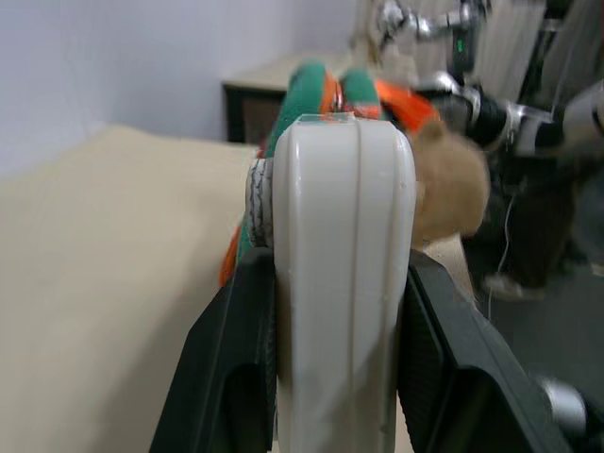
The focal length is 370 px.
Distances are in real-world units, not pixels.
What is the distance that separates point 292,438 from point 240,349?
3.0cm

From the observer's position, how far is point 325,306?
68 mm

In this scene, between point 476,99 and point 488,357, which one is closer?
point 488,357

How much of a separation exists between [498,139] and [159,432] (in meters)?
0.434

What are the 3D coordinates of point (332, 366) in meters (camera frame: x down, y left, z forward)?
(0.026, -0.006, 0.070)

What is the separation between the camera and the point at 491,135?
394 millimetres

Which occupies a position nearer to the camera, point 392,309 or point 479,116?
point 392,309

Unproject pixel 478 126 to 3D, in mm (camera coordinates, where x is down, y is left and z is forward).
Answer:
(-105, -184, 384)

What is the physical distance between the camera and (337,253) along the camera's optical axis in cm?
6.7

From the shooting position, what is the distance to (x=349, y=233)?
0.067 metres

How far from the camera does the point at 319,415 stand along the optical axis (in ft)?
0.238

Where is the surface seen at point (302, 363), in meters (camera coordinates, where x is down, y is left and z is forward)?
(0.026, 0.000, 0.070)

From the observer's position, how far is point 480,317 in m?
0.062

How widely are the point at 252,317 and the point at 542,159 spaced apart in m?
0.438

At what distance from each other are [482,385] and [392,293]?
20mm

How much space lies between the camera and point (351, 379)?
0.070m

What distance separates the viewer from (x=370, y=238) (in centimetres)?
6.7

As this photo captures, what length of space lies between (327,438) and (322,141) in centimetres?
5.9

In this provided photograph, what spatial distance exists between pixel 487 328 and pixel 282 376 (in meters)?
0.039

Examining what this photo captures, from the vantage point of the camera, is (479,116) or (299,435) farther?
(479,116)

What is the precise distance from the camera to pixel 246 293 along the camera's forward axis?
0.067 metres
